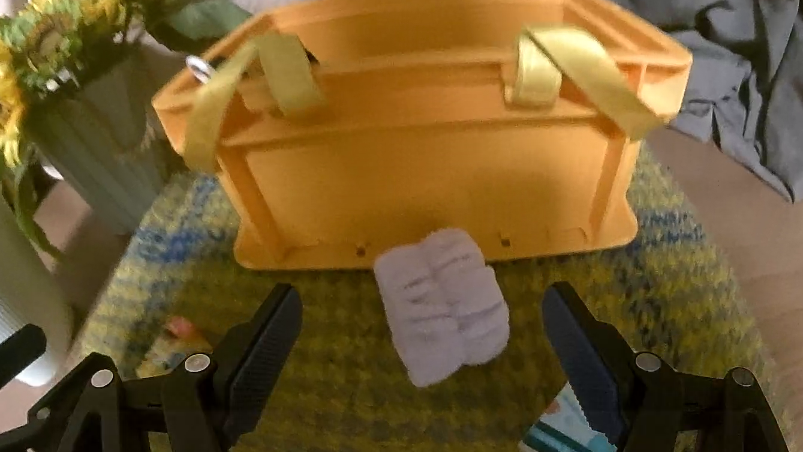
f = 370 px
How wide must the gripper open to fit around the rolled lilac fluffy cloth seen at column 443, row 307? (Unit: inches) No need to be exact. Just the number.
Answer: 2
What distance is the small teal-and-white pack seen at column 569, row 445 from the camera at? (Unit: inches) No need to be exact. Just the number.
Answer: 5
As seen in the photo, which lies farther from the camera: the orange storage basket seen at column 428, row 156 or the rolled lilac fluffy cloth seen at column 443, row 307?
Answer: orange storage basket
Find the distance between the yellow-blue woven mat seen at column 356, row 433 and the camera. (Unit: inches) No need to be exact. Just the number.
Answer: 6
